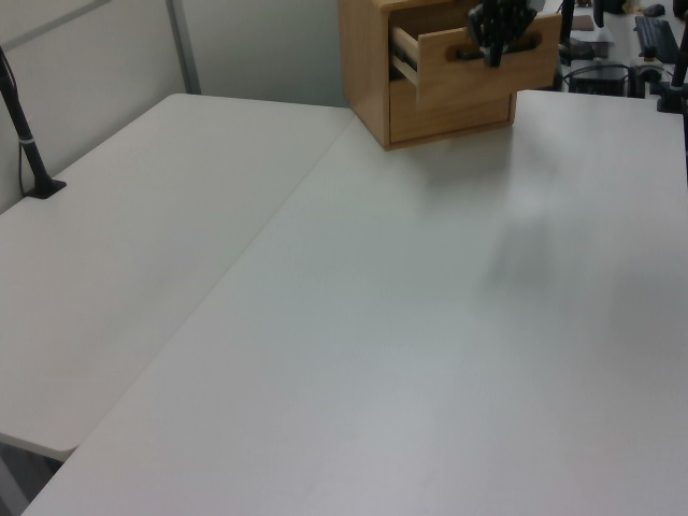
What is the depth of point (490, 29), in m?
1.101
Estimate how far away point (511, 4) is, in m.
1.083
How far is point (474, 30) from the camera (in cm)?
109.0
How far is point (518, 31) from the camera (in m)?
1.119
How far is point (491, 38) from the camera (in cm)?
110.7
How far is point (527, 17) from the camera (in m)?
1.109
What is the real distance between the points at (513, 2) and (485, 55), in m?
0.094
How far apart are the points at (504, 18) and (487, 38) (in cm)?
4.0
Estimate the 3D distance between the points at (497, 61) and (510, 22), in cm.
7.1
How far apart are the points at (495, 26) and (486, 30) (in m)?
0.029
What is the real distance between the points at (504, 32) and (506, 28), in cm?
0.9
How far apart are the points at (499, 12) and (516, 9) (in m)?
0.033
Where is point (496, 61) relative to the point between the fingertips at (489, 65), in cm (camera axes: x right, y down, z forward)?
0.9, -0.3, -1.0
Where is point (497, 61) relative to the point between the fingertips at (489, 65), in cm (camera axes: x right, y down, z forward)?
1.1, -0.2, -1.2
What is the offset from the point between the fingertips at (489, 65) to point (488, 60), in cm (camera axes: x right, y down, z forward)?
-0.5, -0.3, -1.6
